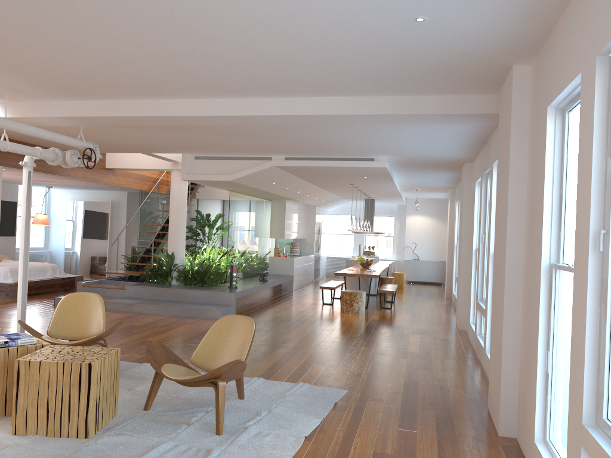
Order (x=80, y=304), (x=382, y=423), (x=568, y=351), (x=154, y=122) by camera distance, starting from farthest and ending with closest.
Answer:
(x=154, y=122)
(x=80, y=304)
(x=382, y=423)
(x=568, y=351)

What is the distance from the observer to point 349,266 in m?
13.3

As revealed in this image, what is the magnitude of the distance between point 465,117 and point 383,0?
90.6 inches

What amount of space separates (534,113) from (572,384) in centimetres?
201

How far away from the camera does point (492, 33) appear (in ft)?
11.1

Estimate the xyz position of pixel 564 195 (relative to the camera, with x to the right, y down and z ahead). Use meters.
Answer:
(1.61, -0.21, 3.30)

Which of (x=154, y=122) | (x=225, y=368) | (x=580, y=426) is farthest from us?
(x=154, y=122)

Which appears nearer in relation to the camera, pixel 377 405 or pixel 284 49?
pixel 284 49

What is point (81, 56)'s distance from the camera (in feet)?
13.9

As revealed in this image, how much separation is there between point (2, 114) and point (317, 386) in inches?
181

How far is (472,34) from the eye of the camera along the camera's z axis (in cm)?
343

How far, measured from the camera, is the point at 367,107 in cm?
507

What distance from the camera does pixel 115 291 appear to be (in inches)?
381

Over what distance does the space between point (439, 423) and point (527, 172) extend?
2071 mm

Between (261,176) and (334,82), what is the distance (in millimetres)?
4589

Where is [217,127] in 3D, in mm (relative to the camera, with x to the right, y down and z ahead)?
(-1078, -1239, 6483)

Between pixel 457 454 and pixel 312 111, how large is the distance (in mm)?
3260

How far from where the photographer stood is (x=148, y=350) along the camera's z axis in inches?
165

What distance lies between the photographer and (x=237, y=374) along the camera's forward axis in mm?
4000

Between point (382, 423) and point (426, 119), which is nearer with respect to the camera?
point (382, 423)

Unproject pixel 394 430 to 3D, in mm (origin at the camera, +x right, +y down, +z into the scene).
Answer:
(670, 1526, 3999)

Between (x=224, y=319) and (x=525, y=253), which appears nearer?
(x=525, y=253)

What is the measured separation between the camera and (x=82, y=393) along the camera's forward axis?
360 cm
